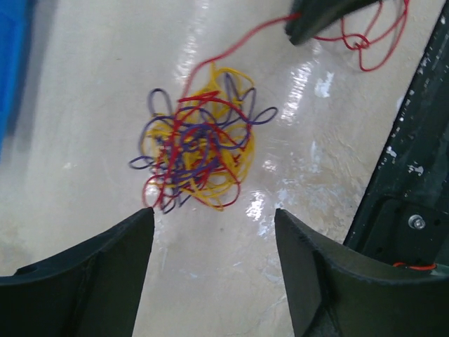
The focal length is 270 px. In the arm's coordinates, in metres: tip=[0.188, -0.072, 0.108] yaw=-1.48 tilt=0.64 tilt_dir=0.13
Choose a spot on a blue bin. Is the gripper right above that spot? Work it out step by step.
Blue bin: pixel (11, 56)
Where the gripper would land: (221, 177)
Gap right in the image ≈ -0.149 m
Gap up in the image ≈ 0.094 m
Image right, in the arm's axes = (cos(yaw), sin(yaw)) = (cos(-1.48), sin(-1.48)) = (0.091, -0.996)
Image up, in the arm's axes = (-sin(yaw), cos(yaw)) = (0.996, 0.091)
Move = gap right × image right + gap up × image up = -0.149 × (0.091, -0.996) + 0.094 × (0.996, 0.091) = (0.080, 0.157) m
Target = tip + move = (0.188, -0.072) + (0.080, 0.157) = (0.268, 0.085) m
Length of the move = √(0.080² + 0.157²) = 0.176 m
Lined up (within 0.02 m)? 0.176 ≥ 0.02, so no
